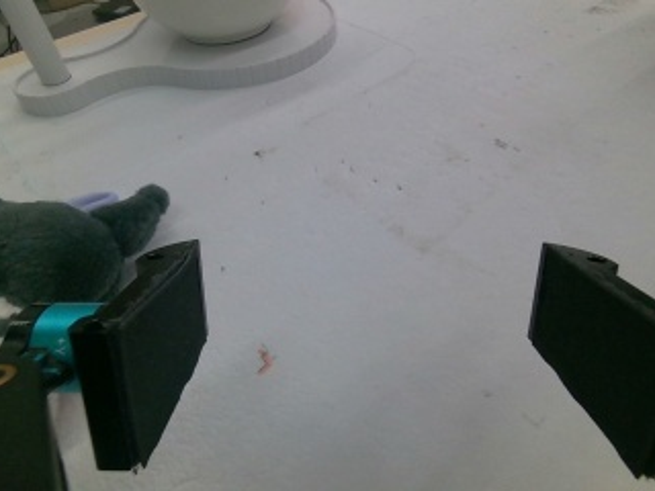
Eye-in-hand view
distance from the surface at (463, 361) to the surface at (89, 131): 0.27m
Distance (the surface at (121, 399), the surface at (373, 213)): 0.18m
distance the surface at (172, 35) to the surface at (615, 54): 0.34m
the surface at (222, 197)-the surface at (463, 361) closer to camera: the surface at (463, 361)
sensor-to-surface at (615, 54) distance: 0.33m
